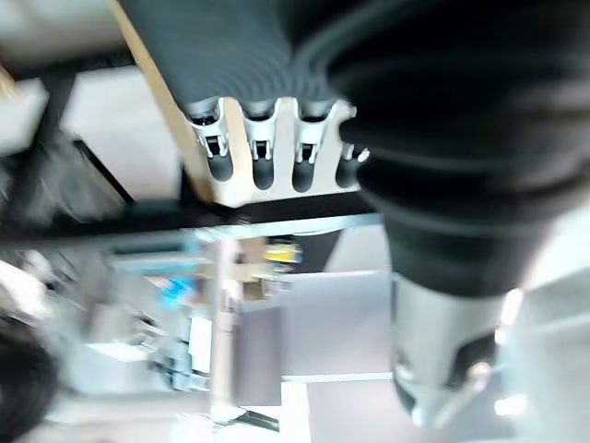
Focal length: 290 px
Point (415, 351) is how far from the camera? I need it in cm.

7.8

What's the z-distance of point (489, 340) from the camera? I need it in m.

0.070

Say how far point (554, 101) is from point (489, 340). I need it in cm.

5.4

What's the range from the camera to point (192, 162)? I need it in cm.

19.6

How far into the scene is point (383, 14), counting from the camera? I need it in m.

0.040

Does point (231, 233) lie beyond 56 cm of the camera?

No.

